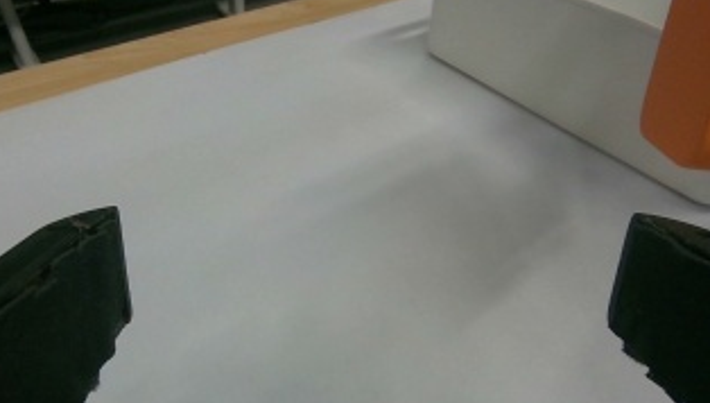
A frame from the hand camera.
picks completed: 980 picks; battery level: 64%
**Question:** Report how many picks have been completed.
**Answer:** 980 picks have been completed.

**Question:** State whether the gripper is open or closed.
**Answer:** The gripper is open, with its two dark fingers spread well apart.

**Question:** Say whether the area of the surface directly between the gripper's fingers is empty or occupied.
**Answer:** It is empty, with only shadows falling on it.

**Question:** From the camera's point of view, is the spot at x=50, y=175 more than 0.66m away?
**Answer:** No.

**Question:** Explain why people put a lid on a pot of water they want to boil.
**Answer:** A lid traps heat and steam, so the water boils sooner.

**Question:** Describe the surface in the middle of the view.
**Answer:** It is a smooth, plain white or light grey surface with a wooden strip along its far edge.

